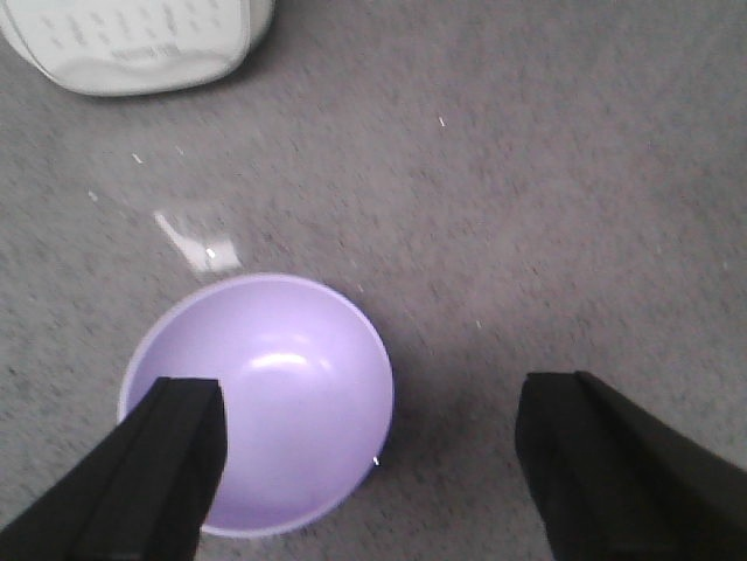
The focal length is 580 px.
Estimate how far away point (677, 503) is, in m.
0.074
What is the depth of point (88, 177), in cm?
42.1
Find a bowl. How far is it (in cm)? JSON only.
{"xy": [297, 359], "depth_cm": 34.4}
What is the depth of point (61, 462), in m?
0.328
